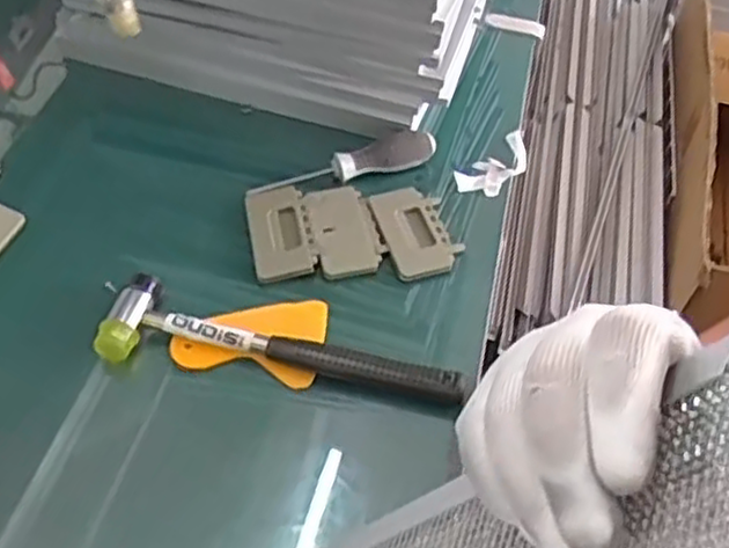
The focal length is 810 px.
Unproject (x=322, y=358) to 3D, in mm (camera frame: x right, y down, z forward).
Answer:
(-28, 56, 543)

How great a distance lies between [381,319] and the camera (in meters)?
0.87

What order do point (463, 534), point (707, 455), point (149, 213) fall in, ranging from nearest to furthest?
point (707, 455), point (463, 534), point (149, 213)

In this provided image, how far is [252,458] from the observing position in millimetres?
1055

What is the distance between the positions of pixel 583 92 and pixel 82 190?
58.3 cm

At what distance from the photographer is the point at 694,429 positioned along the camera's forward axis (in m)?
0.23

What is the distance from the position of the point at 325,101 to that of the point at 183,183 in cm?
20.2

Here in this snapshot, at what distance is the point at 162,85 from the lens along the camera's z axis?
0.75 metres

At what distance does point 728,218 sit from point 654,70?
22.2 centimetres

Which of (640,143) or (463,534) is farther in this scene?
(640,143)

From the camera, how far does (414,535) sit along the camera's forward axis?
1.092ft

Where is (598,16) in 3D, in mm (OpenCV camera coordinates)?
(320, -352, 1081)

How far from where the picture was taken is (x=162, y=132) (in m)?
0.79

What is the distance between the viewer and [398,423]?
0.55m

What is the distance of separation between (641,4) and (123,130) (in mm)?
736

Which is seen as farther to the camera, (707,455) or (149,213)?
(149,213)

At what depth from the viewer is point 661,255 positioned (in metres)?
0.90

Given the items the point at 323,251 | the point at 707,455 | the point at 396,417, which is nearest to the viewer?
the point at 707,455

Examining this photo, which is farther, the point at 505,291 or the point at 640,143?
the point at 640,143

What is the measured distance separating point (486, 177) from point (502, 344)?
188 mm

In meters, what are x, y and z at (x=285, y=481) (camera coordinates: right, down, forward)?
(-0.101, 0.266, 1.070)

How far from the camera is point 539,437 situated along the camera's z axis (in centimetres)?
24.0

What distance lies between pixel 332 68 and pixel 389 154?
9.0 cm
